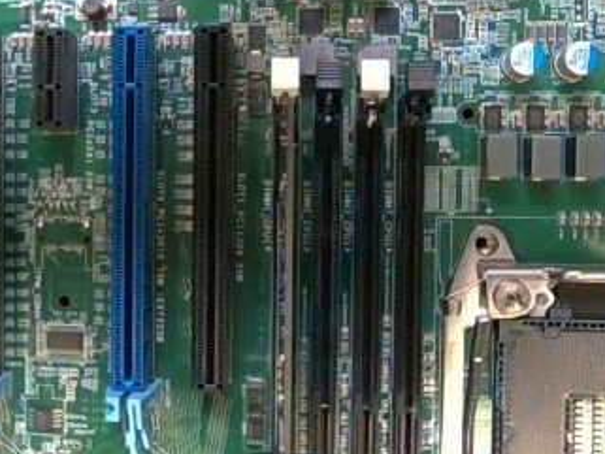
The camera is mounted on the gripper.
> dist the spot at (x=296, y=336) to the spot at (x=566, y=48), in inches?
3.8 in
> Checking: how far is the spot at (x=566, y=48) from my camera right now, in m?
0.181 m or so.
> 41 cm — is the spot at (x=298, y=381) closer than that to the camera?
Yes
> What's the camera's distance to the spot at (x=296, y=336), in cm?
Depth: 19.0 cm.
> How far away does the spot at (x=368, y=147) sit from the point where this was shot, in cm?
It's 18.5 cm away.
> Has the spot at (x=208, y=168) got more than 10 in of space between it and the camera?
No
